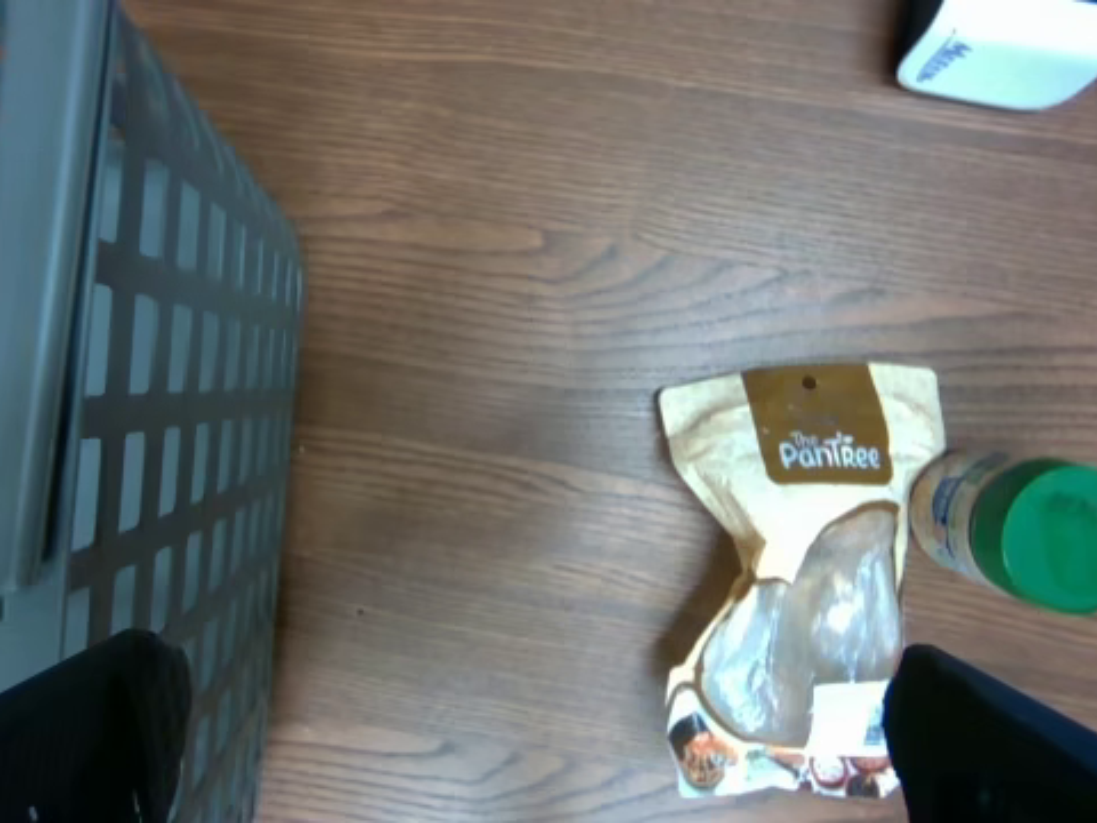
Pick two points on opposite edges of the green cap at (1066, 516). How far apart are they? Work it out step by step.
Actual size ≈ 6.4 cm
Opposite edges: (1044, 607), (1080, 465)
Apparent size = √((1080 − 1044)² + (607 − 465)²) = 146 px
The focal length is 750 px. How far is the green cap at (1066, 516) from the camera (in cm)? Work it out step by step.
Depth = focal length × actual size / apparent size = 750 × 6.4 / 146 = 32.9 cm
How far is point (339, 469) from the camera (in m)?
0.409
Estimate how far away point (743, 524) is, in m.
0.358
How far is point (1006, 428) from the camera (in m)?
0.404
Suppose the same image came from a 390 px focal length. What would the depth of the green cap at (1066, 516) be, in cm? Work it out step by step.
Depth = focal length × actual size / apparent size = 390 × 6.4 / 146 = 17.1 cm
